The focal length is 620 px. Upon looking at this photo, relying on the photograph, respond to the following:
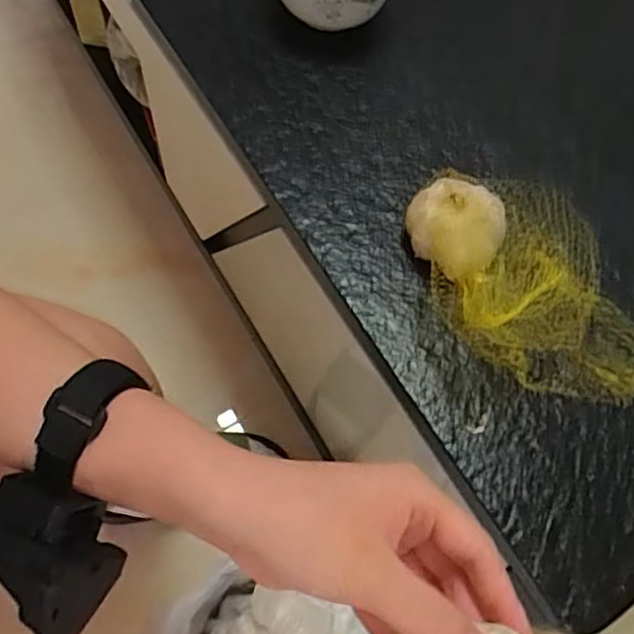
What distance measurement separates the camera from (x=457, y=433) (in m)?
0.378

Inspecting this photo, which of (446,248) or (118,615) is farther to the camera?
(118,615)

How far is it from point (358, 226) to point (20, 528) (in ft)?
0.896

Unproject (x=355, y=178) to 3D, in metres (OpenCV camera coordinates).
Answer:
(0.029, -0.104, 0.455)

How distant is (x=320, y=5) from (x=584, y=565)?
426 mm

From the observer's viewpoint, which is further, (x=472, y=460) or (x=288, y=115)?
(x=288, y=115)

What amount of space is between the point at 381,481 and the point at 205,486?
7.1cm

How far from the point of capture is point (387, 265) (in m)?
0.427

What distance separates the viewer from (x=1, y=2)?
1.087m

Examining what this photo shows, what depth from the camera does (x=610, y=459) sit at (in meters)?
0.378

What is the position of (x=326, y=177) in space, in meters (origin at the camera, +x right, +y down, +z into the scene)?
(0.008, -0.104, 0.453)

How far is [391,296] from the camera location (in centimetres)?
41.7

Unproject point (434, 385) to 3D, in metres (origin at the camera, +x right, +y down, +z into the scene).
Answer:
(0.074, 0.041, 0.389)

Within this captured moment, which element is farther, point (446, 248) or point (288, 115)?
point (288, 115)

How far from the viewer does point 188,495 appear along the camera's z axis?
10.02 inches

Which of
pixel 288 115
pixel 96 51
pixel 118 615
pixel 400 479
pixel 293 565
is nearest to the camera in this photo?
pixel 293 565

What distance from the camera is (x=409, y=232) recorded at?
422mm

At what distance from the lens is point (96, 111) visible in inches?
39.92

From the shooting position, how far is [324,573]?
23.8 centimetres

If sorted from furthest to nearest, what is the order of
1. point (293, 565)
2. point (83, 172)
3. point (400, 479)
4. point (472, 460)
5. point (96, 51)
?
point (83, 172)
point (96, 51)
point (472, 460)
point (400, 479)
point (293, 565)

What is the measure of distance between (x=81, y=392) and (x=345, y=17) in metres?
0.373

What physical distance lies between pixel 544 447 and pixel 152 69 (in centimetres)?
46.3

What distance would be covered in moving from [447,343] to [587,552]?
141mm
